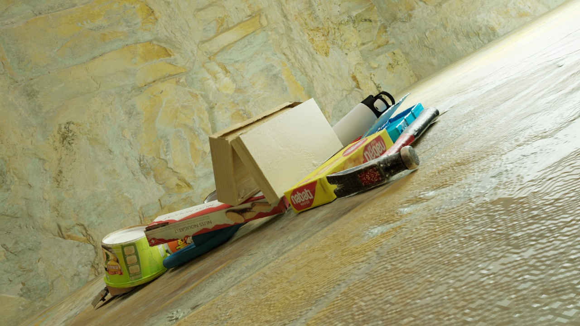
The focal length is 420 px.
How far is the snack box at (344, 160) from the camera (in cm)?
69.2
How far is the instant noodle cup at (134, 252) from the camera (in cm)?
92.1
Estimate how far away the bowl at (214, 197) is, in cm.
96.1
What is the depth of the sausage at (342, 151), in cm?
86.3
